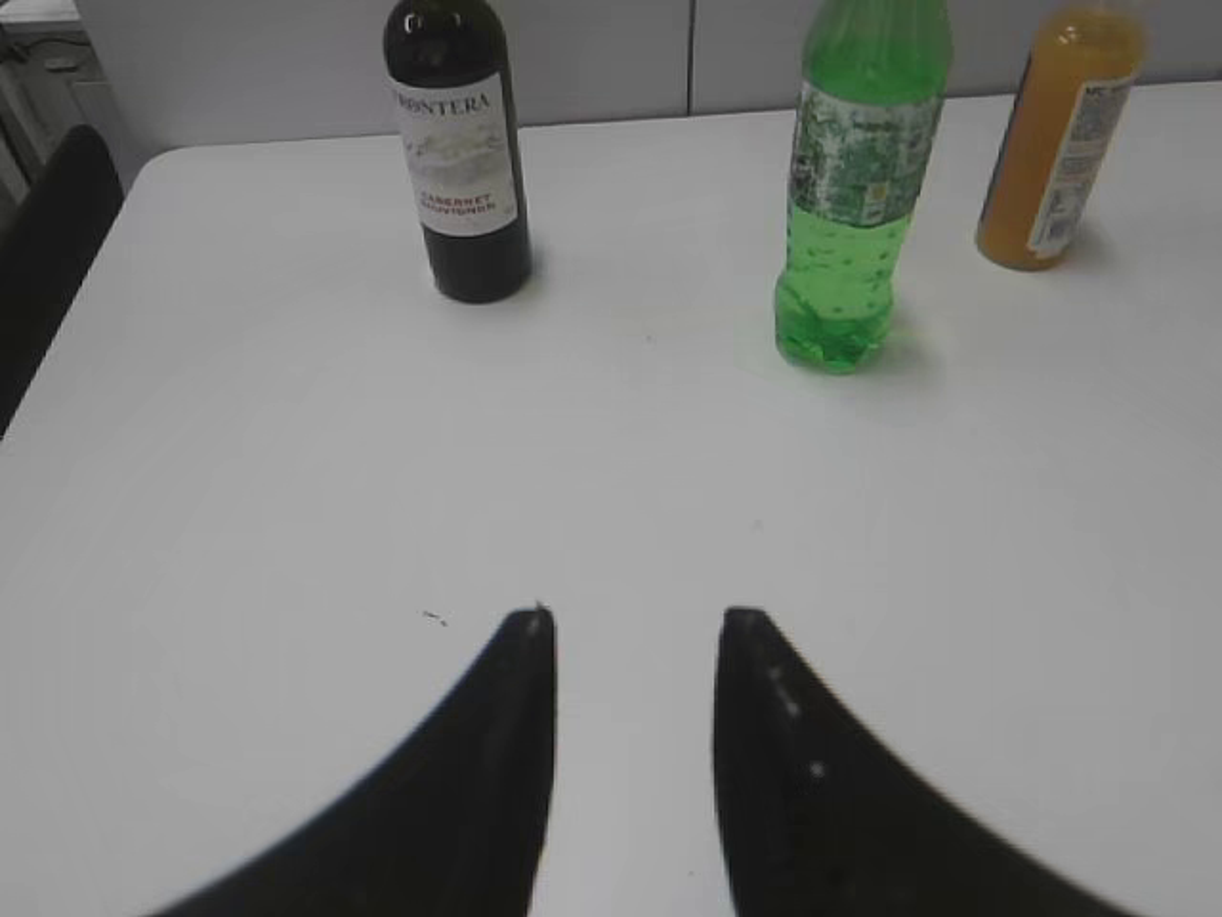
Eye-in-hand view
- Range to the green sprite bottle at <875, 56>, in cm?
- 37.9 centimeters.
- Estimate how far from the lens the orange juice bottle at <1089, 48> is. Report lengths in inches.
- It's 18.4 inches away.
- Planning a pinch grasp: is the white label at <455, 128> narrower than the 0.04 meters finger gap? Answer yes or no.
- No.
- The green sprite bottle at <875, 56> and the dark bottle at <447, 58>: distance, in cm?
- Best guess: 20.2 centimeters.
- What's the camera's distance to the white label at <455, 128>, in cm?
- The camera is 47.5 centimeters from the white label at <455, 128>.
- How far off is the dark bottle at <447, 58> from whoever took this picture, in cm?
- Roughly 45.4 centimeters from the viewpoint.
